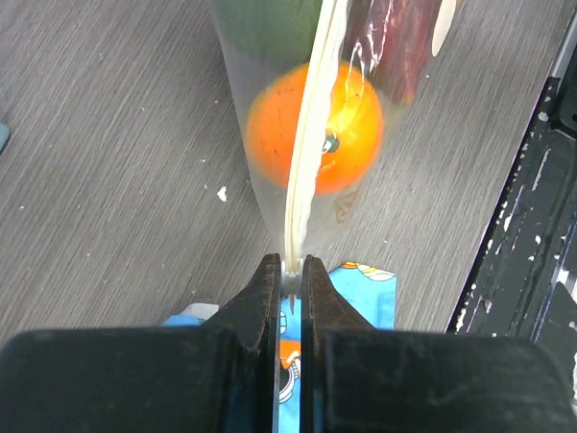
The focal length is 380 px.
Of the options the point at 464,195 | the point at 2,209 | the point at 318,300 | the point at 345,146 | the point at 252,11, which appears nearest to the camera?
the point at 318,300

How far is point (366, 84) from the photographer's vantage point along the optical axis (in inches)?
5.83

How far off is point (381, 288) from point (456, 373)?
0.25m

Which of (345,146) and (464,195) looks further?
(464,195)

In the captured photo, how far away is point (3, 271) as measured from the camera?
244mm

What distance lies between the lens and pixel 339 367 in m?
0.03

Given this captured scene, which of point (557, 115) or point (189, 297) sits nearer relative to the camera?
point (189, 297)

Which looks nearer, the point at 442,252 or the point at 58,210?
the point at 58,210

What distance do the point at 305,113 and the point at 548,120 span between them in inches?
10.94

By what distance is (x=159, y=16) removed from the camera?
277mm

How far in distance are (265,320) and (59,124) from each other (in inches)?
9.74

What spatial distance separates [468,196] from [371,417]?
295 mm

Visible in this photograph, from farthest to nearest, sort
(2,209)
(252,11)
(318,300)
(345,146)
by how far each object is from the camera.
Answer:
(2,209) → (252,11) → (345,146) → (318,300)

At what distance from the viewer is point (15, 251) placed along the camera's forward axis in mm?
246

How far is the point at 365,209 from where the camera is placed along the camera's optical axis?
27.9cm

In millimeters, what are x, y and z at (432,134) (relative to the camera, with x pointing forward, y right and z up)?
(293, 113, 64)

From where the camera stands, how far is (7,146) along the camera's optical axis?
253 millimetres

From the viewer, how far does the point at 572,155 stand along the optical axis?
0.30 m

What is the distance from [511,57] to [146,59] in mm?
291

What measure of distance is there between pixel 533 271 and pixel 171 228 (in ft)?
0.90

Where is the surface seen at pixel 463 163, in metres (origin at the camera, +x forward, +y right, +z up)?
(0.293, 0.137, 0.041)

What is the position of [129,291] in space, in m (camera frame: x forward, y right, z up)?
(0.252, -0.106, -0.050)

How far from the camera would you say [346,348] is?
34 millimetres
